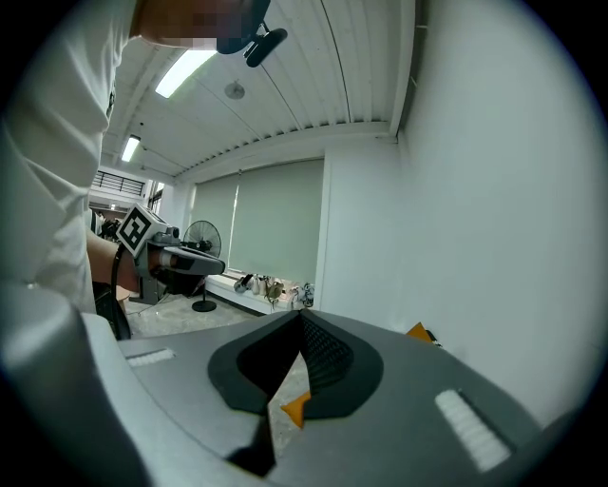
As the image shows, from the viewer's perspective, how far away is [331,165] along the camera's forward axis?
1.828m

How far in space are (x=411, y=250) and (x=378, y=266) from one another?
1.345 ft

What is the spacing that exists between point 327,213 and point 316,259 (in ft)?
2.097

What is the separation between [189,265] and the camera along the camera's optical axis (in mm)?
187

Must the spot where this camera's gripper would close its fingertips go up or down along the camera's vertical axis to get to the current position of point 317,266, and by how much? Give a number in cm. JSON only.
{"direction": "down", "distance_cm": 27.1}

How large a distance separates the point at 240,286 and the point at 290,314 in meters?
2.434

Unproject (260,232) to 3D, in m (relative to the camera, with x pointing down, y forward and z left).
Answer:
(-0.148, 2.358, 0.699)

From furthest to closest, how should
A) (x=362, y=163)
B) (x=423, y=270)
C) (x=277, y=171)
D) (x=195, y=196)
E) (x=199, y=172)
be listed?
(x=195, y=196) → (x=199, y=172) → (x=277, y=171) → (x=362, y=163) → (x=423, y=270)

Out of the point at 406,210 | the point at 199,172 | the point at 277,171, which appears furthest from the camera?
the point at 199,172

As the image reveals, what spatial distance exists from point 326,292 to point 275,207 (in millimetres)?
1509

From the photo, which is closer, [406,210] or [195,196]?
[406,210]

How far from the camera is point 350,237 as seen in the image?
167.3 cm

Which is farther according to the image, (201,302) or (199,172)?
(199,172)

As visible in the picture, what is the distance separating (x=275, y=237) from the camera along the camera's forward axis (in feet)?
7.344

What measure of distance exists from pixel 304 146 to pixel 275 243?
1585 millimetres

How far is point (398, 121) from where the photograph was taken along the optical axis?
4.073ft

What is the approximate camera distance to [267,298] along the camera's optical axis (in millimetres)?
2009

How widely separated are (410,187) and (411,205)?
221mm

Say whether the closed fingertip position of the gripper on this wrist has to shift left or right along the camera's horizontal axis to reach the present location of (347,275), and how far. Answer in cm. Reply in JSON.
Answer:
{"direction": "right", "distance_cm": 54.4}

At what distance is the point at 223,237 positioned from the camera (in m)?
2.701

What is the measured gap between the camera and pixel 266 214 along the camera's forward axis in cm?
234.2

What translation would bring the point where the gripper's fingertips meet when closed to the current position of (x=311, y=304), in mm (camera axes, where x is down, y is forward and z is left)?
(786, 1696, -123)

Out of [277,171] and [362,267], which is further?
[277,171]

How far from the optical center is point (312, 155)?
6.845 ft

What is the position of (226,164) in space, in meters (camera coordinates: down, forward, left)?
(-1.578, 2.528, 1.546)

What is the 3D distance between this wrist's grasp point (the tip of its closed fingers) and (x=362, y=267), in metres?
1.664

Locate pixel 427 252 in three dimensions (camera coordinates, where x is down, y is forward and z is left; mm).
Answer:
(94, 980, -1058)
